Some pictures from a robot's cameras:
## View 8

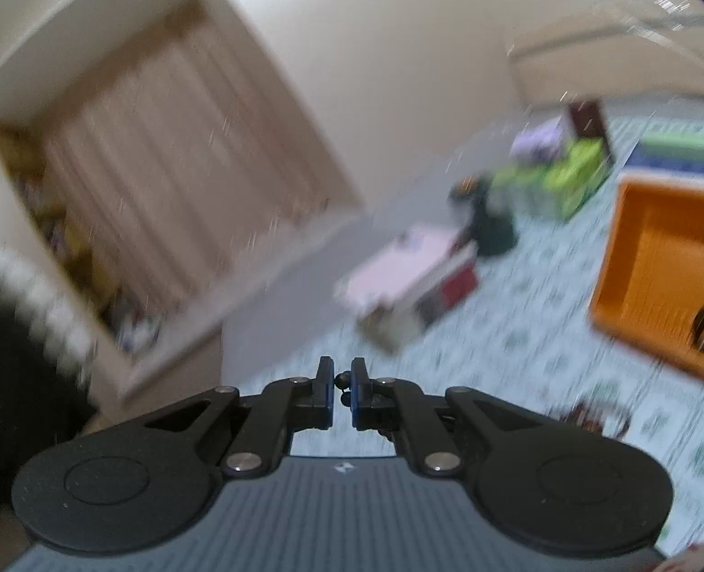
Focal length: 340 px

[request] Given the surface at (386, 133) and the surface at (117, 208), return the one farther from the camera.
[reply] The farther one is the surface at (117, 208).
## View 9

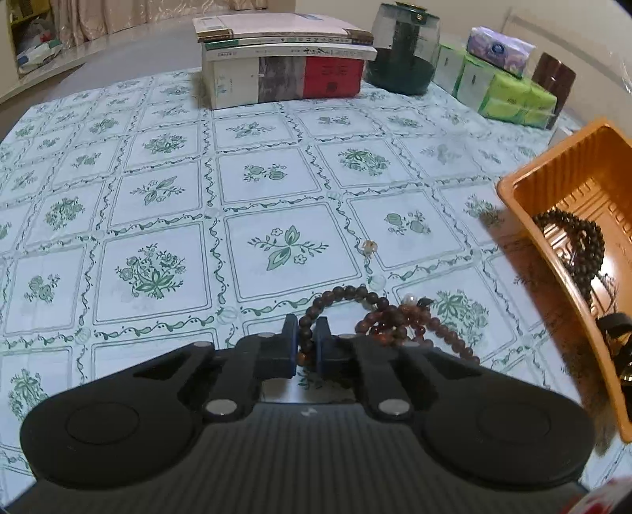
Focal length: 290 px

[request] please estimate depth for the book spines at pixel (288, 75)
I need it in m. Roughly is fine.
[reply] The book spines at pixel (288, 75) sits about 0.3m away.
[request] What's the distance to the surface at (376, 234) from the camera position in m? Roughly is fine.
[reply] 0.2m, roughly.
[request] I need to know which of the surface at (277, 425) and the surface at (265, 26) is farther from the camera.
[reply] Looks like the surface at (265, 26).
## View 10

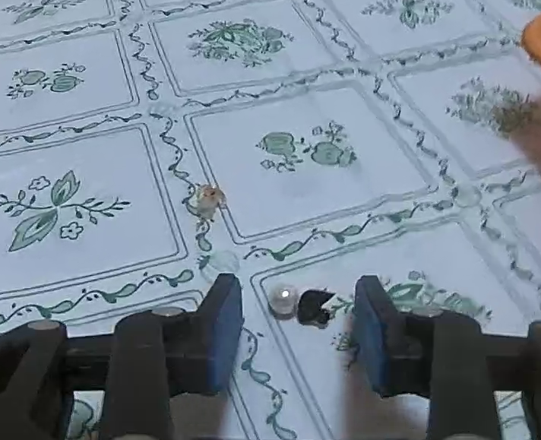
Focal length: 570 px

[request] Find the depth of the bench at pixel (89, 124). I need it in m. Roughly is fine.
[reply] 0.2m, roughly.
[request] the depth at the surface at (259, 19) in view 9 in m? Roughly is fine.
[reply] 0.3m.
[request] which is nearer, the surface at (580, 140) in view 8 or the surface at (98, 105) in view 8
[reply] the surface at (580, 140) in view 8
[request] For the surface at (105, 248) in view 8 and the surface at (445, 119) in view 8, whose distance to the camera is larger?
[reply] The surface at (105, 248) in view 8 sits farther back.
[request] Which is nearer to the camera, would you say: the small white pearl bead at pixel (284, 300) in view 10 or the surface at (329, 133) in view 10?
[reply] The closer one is the small white pearl bead at pixel (284, 300) in view 10.
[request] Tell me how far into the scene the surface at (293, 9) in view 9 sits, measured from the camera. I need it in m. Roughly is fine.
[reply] It's about 0.9m away.
